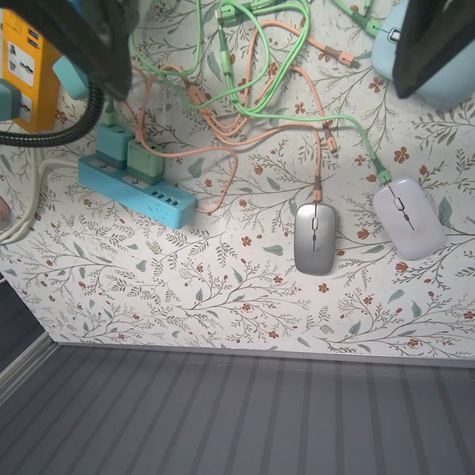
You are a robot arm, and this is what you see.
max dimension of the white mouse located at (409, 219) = 10.7 cm.
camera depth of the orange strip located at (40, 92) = 33.9 cm.
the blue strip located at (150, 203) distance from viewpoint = 35.5 cm.
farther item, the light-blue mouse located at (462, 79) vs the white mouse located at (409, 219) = The white mouse.
